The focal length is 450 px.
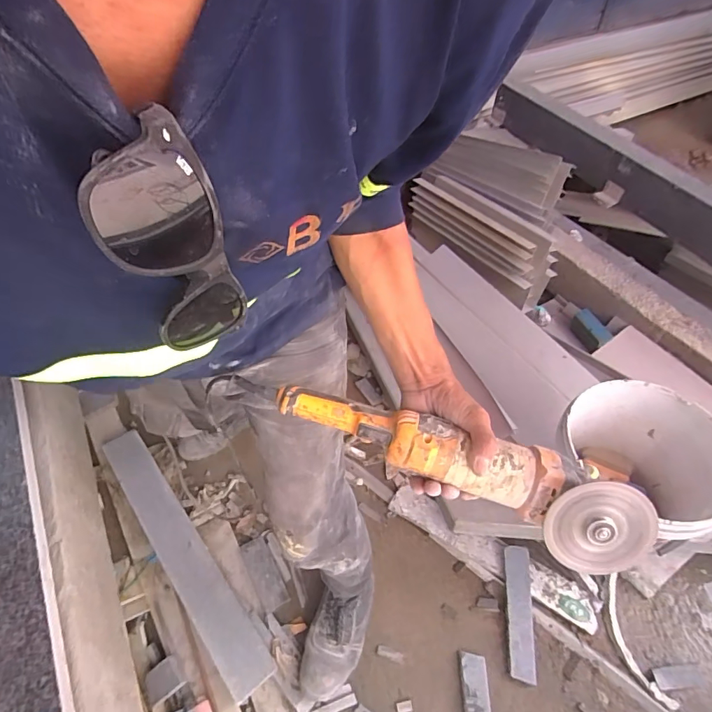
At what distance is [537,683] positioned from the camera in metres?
0.99

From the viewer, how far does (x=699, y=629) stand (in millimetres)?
1086

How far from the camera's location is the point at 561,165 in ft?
5.33

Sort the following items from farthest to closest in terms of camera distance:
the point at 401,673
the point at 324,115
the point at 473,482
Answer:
the point at 401,673, the point at 473,482, the point at 324,115

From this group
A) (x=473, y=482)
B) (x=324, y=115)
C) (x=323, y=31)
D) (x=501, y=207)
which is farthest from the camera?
(x=501, y=207)

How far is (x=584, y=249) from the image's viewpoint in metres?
1.80

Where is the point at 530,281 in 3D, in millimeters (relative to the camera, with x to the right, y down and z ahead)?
(570, -243, 1480)

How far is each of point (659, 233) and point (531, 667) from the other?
149.7 centimetres

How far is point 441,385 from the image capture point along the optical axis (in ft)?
1.63

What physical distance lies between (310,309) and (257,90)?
1.115ft

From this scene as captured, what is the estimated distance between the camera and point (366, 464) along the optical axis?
1.34 m

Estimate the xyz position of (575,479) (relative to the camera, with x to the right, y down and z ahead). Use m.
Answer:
(0.224, 0.126, 0.464)

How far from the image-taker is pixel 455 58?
0.22 m

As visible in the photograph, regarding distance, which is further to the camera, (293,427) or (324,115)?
(293,427)

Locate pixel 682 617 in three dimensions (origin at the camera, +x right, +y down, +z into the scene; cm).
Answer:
(79.7, 63.8, 110.5)

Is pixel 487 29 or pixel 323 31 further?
pixel 487 29

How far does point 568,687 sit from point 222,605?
80.3 cm

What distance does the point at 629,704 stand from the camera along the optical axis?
38.81 inches

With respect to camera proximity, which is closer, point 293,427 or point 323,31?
point 323,31

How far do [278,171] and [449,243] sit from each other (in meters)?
1.59

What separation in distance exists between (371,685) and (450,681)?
17.4 centimetres

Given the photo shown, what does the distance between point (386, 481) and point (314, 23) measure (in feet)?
4.08

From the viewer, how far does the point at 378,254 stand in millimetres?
474
